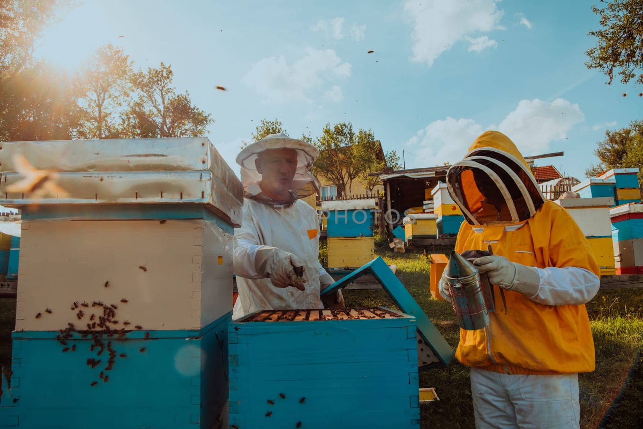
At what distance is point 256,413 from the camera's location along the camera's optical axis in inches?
46.3

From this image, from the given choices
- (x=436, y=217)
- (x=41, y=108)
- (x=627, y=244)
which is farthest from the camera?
(x=41, y=108)

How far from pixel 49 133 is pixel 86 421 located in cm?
1928

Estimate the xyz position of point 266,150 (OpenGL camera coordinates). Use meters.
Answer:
(-0.40, 0.46, -2.54)

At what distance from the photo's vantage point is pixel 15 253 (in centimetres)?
586

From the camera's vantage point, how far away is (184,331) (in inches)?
45.8

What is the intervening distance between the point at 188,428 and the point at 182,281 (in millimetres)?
474

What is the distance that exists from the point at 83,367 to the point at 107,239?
1.39 feet

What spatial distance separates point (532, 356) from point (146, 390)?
1.62 m

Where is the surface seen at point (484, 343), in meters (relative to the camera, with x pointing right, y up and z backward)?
(0.81, -0.65, -1.75)

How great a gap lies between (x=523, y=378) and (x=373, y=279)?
3243 millimetres

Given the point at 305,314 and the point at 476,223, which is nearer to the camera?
the point at 305,314

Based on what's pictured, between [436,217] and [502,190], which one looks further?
[436,217]

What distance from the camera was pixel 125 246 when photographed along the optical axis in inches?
47.3

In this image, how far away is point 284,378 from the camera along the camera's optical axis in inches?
46.6

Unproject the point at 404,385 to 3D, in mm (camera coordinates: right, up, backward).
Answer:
(284, -582, -1192)

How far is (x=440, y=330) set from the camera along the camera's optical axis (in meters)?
4.38

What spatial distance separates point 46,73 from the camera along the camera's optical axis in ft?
52.5

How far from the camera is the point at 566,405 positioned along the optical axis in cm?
161

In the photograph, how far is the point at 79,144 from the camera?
1.20 meters

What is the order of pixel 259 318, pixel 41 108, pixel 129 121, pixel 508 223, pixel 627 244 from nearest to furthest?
pixel 259 318 → pixel 508 223 → pixel 627 244 → pixel 41 108 → pixel 129 121

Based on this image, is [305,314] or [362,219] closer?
[305,314]

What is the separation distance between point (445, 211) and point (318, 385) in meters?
8.31
